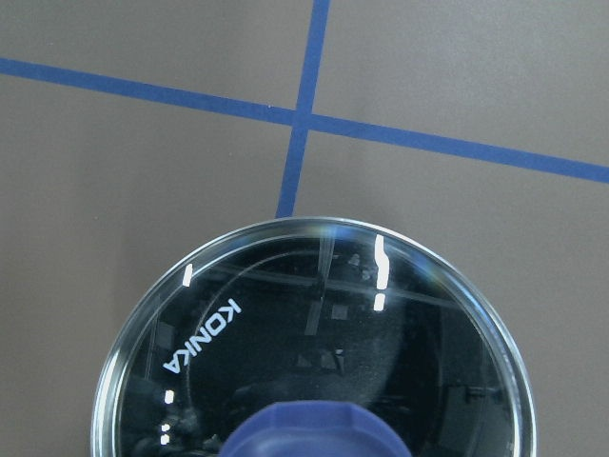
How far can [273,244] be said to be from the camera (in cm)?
21.9

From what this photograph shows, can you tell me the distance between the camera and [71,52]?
27.3 centimetres

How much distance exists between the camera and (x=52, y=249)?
0.880 ft

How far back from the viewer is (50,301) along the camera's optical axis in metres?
0.267

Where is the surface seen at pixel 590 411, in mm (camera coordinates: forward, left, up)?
(261, -170, -108)

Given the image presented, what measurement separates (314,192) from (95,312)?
151mm

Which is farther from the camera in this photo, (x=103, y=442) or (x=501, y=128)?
(x=501, y=128)

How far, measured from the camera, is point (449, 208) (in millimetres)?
266

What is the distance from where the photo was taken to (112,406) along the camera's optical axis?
0.209 metres

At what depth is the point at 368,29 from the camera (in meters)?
0.271

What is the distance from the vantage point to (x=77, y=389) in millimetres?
265

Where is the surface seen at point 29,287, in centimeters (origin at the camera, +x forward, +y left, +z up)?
(26.7, 16.7, -3.4)

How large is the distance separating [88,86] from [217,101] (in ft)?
0.265

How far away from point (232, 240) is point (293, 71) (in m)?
0.120

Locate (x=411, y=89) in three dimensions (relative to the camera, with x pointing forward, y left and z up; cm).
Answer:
(26.9, -6.5, 8.6)

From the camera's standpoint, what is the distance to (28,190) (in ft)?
0.885

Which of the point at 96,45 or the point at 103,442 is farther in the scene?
the point at 96,45

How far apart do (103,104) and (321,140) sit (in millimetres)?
136

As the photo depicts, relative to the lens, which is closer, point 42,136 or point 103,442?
point 103,442

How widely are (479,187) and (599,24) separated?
0.413ft

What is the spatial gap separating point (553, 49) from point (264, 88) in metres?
0.179
